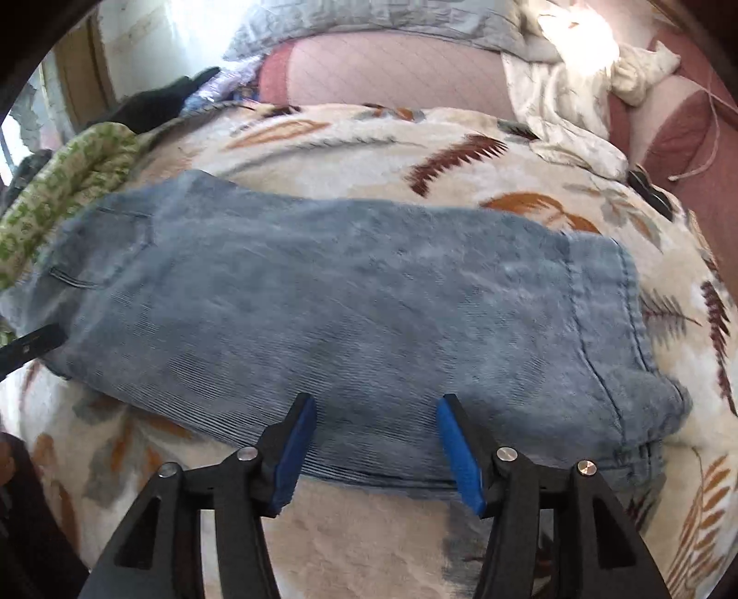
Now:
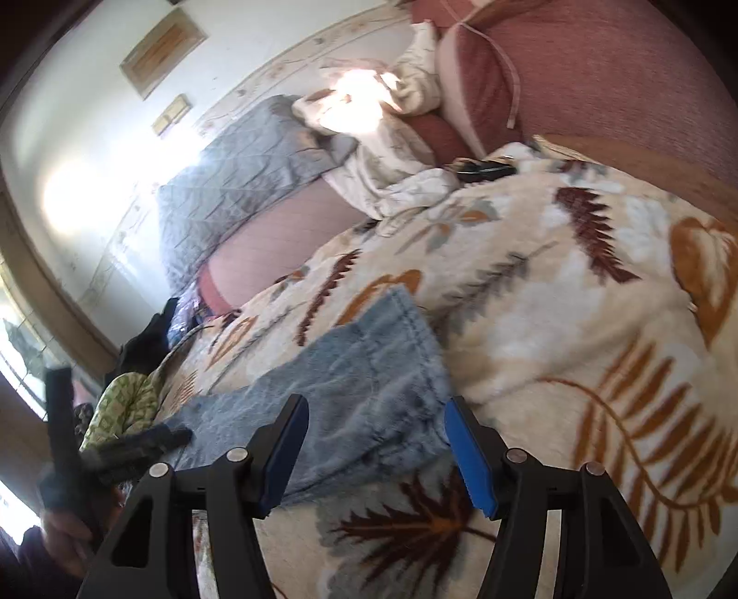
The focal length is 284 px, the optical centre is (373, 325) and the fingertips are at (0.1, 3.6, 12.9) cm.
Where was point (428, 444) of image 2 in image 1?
[638, 473]
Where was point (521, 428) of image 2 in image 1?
[673, 485]
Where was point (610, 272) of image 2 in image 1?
[727, 393]
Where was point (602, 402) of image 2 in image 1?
[702, 491]
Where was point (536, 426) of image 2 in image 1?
[680, 490]
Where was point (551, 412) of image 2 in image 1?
[689, 481]
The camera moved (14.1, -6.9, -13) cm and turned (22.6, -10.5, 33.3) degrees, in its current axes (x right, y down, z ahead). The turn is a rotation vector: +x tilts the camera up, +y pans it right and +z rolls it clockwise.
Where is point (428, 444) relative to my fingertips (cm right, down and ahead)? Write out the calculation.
Match in image 1: (638, 473)
Lens distortion: too large to triangulate
Depth ≈ 16.7 cm
Right of the camera ≈ 3.4 cm
Down from the camera ≈ 7.6 cm
From the fingertips = (right, down, depth) - fingertips = (3.4, 7.6, 16.7) - (0.1, 3.6, 12.9) = (3.3, 4.0, 3.8) cm
Between the fingers? no
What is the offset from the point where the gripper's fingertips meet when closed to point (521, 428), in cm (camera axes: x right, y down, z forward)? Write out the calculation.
Match in image 1: (673, 485)
Lens distortion: too large to triangulate
Depth ≈ 14.6 cm
Right of the camera ≈ 8.9 cm
Down from the camera ≈ 6.2 cm
From the fingertips = (right, down, depth) - fingertips = (8.9, 6.2, 14.6) - (0.1, 3.6, 12.9) = (8.8, 2.6, 1.7) cm
Between the fingers? no
